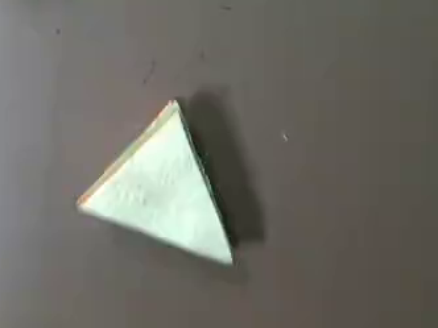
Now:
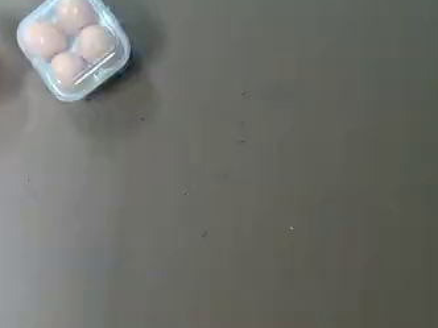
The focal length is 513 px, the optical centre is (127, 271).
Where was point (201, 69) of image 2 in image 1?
out of view
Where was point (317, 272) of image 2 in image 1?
[308, 195]
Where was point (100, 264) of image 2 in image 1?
[29, 171]
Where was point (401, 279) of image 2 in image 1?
[414, 211]
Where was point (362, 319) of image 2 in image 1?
[356, 257]
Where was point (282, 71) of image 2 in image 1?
out of view
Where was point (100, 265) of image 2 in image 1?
[29, 173]
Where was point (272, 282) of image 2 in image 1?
[249, 206]
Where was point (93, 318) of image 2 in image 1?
[21, 238]
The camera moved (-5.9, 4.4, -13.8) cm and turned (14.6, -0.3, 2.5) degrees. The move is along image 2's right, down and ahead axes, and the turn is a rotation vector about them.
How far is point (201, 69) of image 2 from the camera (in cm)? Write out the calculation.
In image 1: out of view, so can't triangulate
Depth ≈ 59.3 cm
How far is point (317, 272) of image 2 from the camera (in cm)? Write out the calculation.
In image 1: (308, 195)
Lens distortion: small
With the camera's turn undone = (308, 195) rotated by (-14.6, 0.3, -2.5) degrees = (309, 319)
Disparity in y = 319 - 272 = 47 px
Pixels from centre = 319 - 271 = 48 px
Depth = (focal length · move down - pixels from centre · move ahead) / disparity = (513 · 4.4 - 48 · (-13.8)) / 47 = (2257.2 - (-662.4)) / 47 = 2919.6 / 47 = 62.1 cm
